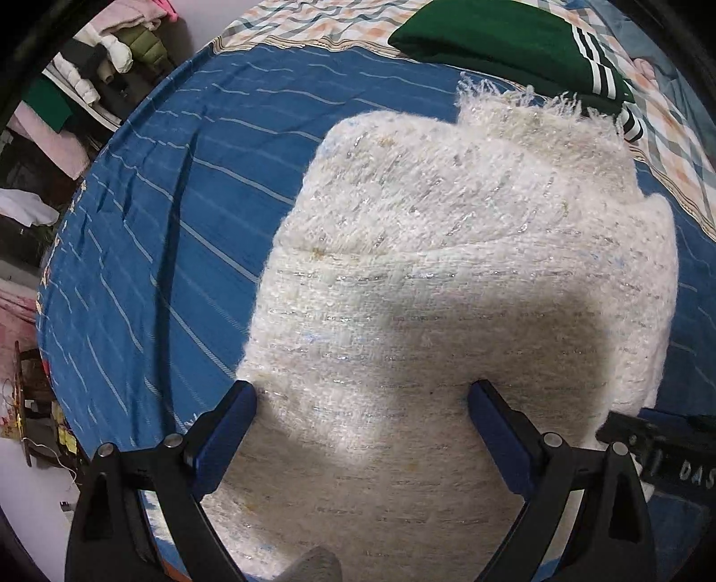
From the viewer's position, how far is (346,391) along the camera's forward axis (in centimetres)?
12.3

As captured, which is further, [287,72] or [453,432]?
[287,72]

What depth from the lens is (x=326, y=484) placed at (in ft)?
0.367

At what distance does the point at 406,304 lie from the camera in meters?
0.125

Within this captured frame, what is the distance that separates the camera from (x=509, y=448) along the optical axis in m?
0.071

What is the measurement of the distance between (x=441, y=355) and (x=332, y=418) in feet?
0.191

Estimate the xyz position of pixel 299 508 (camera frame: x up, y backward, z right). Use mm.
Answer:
(-105, -109, -31)

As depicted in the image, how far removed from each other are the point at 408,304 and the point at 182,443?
0.107 m

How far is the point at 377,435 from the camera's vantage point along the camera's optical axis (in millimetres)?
116

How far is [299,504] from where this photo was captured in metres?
0.109

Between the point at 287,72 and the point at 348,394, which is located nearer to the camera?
the point at 348,394

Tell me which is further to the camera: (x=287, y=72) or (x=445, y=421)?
(x=287, y=72)

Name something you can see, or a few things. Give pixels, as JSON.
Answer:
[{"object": "checked cover", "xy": [313, 17]}, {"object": "blue striped bedsheet", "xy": [178, 223]}, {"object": "fuzzy white sweater", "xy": [447, 268]}]

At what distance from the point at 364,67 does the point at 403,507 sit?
1.294ft

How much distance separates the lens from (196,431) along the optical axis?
0.072 meters

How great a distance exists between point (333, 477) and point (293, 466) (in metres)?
0.021

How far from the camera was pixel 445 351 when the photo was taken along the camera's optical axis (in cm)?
11.8

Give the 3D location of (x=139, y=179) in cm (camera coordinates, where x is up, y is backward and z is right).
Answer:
(17.1, -25.8, -30.6)
